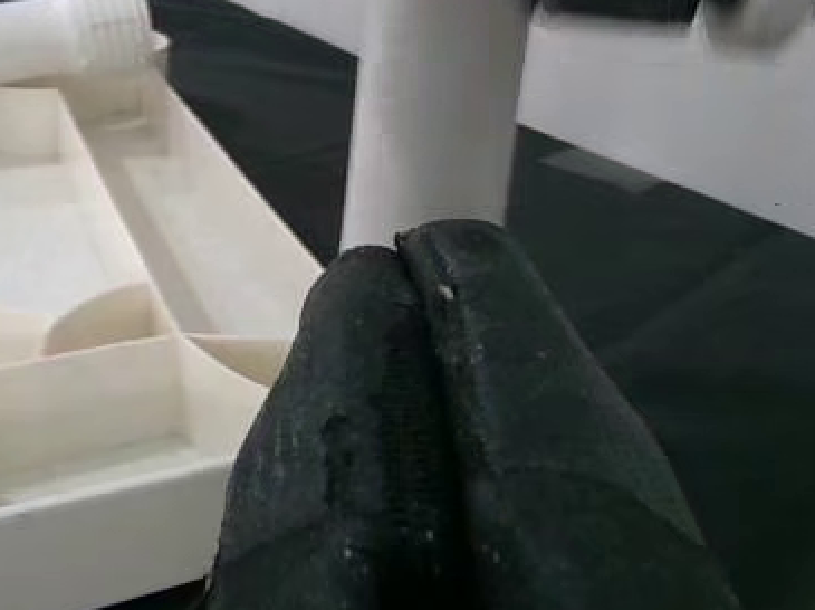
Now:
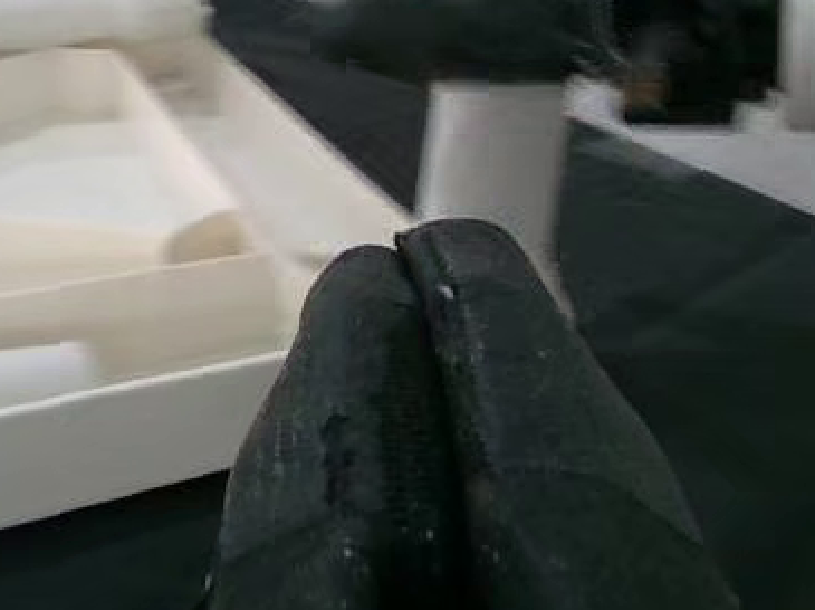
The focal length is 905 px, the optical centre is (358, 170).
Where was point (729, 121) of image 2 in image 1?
moved
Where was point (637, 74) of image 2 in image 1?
moved
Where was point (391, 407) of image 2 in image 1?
on the gripper
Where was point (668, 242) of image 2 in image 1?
[630, 255]
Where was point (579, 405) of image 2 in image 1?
on the gripper
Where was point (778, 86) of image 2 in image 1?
moved
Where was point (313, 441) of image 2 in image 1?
on the gripper
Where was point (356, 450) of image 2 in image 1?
on the gripper
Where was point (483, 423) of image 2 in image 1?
on the gripper
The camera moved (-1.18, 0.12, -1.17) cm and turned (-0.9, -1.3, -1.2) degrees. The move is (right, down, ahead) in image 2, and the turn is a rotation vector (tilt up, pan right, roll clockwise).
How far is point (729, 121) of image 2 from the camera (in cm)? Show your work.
Same point in image 1: it moved, so can't triangulate
Depth ≈ 20.2 cm
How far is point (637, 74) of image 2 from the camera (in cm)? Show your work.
Same point in image 1: it moved, so can't triangulate
Depth ≈ 19.5 cm
